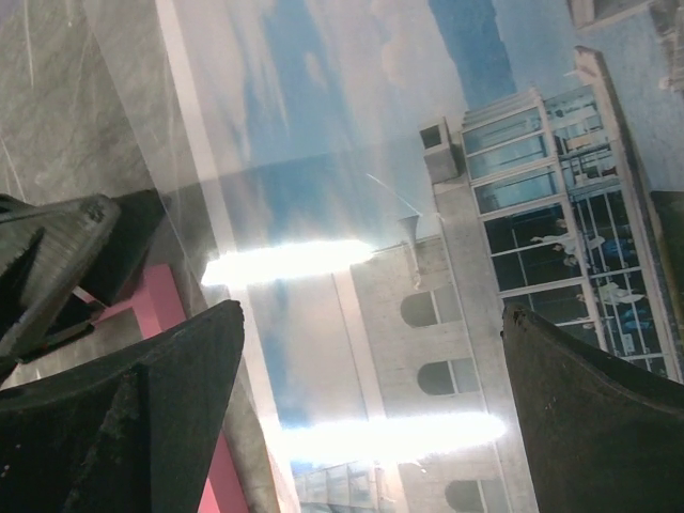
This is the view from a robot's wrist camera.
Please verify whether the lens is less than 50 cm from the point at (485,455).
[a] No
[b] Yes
b
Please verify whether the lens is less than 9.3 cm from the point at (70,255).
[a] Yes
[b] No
b
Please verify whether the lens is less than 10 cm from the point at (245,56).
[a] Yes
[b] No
b
